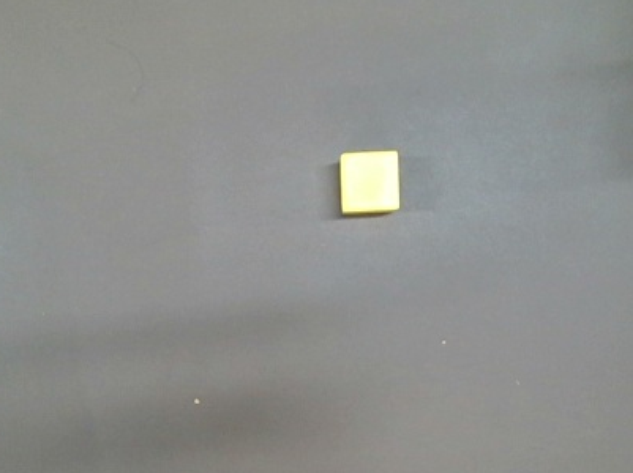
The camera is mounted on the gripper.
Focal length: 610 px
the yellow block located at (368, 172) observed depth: 52.9 centimetres
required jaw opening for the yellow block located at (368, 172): 4.9 centimetres
